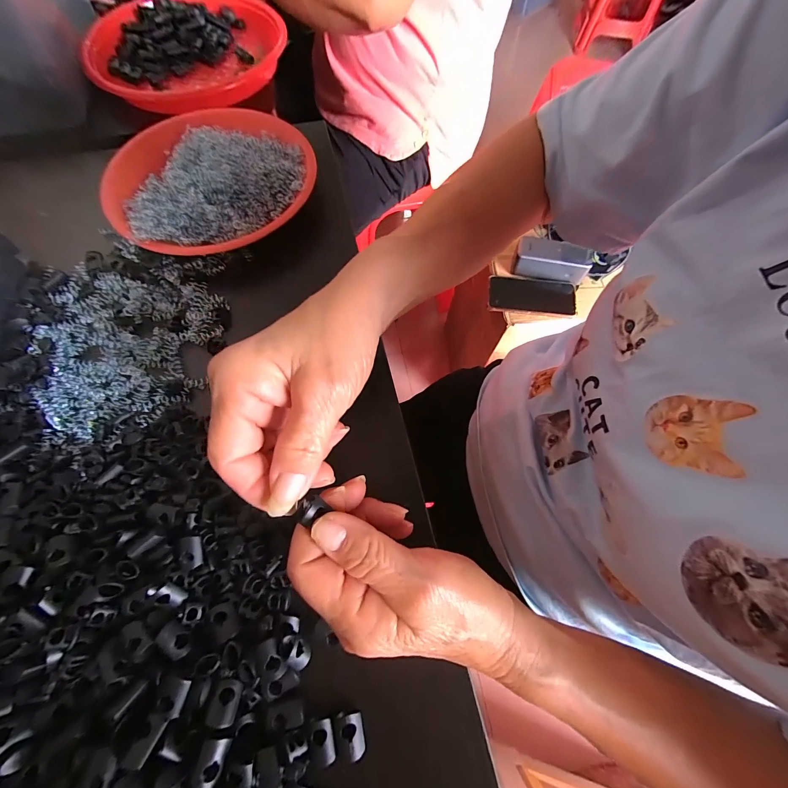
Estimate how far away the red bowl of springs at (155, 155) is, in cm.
32.0
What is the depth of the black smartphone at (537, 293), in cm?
59.8
